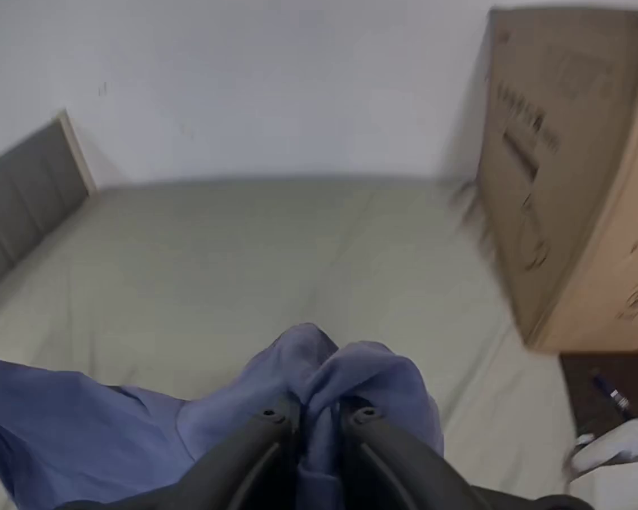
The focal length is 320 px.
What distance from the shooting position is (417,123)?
832 mm

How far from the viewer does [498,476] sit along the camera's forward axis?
300 mm

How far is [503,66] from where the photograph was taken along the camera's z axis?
0.58m

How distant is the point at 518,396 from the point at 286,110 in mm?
897

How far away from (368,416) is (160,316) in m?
0.58

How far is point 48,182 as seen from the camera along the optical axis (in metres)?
0.94

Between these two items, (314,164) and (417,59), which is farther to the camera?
(314,164)

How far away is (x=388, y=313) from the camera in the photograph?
53.3 cm

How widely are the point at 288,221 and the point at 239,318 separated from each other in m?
0.31

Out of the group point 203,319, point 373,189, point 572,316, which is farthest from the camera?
point 373,189

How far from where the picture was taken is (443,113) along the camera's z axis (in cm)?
79.8

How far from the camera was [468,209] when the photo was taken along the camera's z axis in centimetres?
76.3

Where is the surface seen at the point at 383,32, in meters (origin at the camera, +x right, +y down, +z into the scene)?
(0.167, -0.577, 0.696)

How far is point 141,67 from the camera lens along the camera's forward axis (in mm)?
849

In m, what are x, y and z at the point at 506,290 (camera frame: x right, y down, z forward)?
(0.357, 0.067, 0.544)

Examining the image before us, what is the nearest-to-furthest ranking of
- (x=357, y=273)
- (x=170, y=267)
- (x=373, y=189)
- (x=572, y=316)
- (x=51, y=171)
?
1. (x=572, y=316)
2. (x=357, y=273)
3. (x=170, y=267)
4. (x=373, y=189)
5. (x=51, y=171)

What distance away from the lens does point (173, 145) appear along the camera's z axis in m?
1.02

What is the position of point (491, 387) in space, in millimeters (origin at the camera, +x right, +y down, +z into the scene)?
(254, 192, 401)

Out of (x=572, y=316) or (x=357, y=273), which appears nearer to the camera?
(x=572, y=316)

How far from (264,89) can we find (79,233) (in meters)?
0.76

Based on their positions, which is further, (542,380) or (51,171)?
(51,171)

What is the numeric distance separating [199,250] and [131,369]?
329 millimetres

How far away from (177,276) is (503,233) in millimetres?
715
